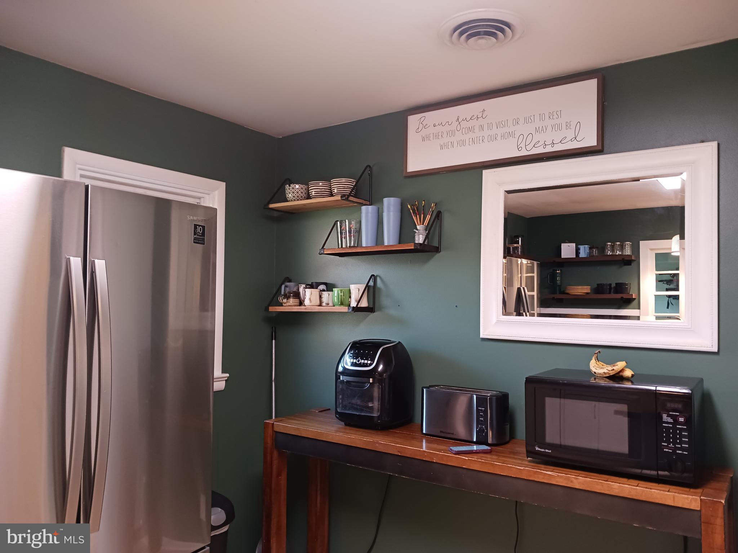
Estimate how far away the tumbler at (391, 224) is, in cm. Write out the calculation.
Opposite edges: (392, 197), (391, 245)
True size ≈ 22.8 cm
Size in pixels = √((392 − 391)² + (245 − 197)²) = 48 px
Focal length ≈ 570 px
Distance from the camera = focal length × true size / size in pixels = 570 × 22.8 / 48 = 270.8 cm
